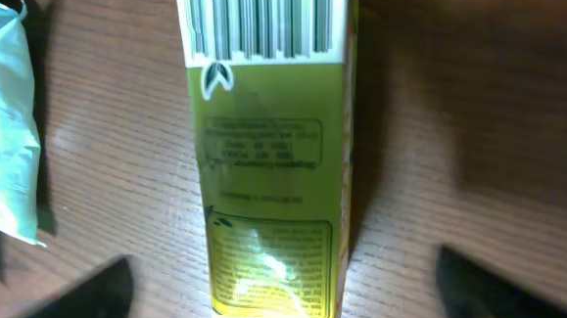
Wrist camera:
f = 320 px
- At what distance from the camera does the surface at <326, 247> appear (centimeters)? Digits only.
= 7.9
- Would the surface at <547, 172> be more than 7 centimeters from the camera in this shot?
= Yes.
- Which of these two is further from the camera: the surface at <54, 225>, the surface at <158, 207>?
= surface at <54, 225>
